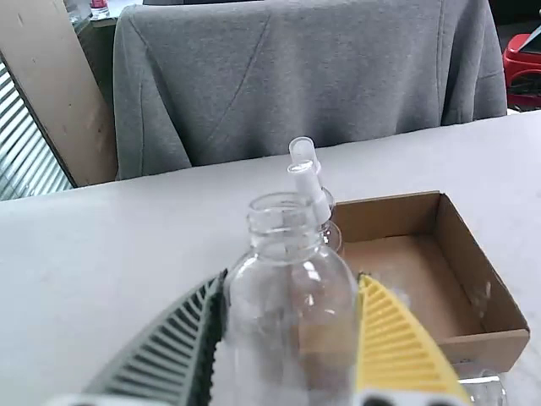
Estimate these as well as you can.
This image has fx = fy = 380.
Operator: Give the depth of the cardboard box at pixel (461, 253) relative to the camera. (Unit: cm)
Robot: 34.2 cm
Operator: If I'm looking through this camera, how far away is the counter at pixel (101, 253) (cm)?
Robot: 44.7 cm
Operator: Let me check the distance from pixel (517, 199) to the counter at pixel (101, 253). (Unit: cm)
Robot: 47.2 cm
